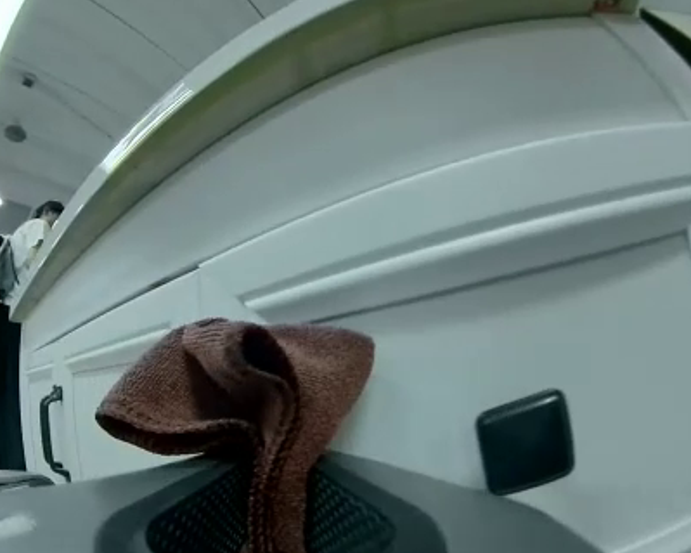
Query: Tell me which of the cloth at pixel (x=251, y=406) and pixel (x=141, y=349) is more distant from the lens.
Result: pixel (x=141, y=349)
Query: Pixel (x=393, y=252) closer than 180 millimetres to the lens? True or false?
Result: true
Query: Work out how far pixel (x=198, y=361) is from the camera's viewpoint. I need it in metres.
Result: 0.087 metres
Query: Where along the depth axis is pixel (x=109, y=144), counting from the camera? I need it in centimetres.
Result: 193.8 centimetres
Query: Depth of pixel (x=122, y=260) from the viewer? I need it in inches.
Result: 7.3 inches
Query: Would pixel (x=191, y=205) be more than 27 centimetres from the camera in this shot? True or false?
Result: false
